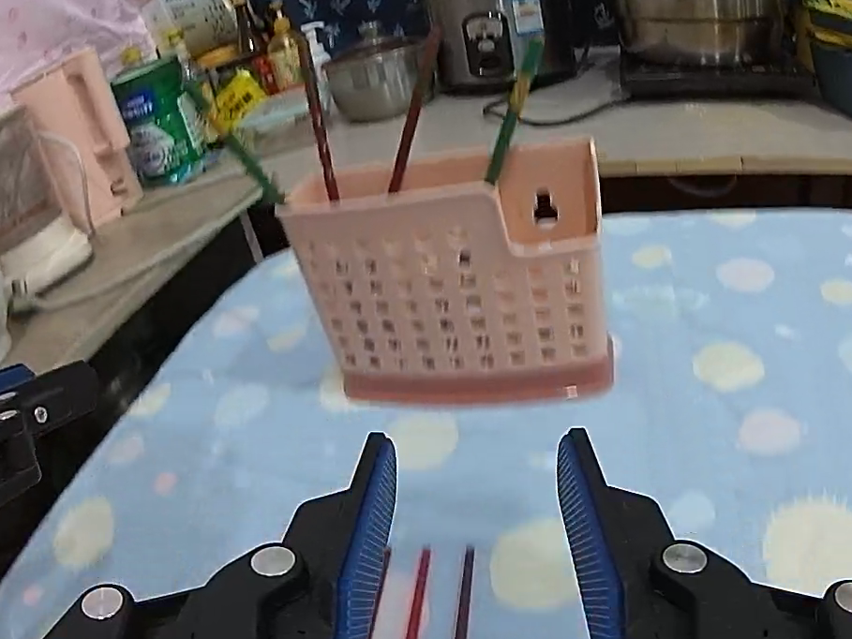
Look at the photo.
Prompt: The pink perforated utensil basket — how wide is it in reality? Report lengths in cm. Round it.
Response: Something like 18 centimetres.

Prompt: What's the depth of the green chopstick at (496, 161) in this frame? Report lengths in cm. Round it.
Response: Its depth is about 33 centimetres.

